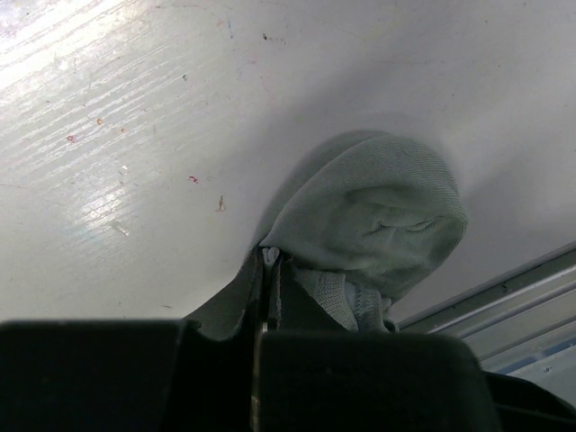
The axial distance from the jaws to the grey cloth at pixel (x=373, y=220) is 0.01 m.
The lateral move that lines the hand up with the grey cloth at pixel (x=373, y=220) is 0.04 m right.
